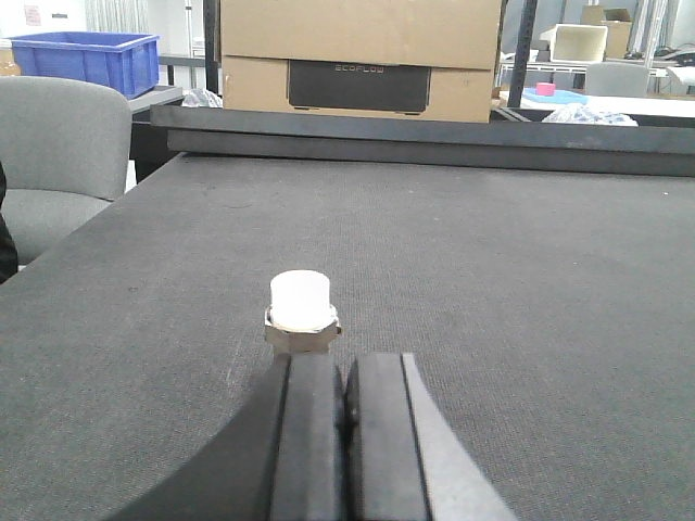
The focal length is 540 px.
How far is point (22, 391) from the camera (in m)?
0.347
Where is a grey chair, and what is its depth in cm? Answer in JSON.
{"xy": [60, 152], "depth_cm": 115.3}
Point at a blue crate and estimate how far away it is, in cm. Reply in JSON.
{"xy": [88, 60], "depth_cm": 145.7}
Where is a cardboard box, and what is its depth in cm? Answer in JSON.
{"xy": [358, 55], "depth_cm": 90.4}
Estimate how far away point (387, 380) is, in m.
0.095
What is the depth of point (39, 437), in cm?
31.1
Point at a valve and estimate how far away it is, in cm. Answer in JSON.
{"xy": [302, 313], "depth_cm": 28.6}
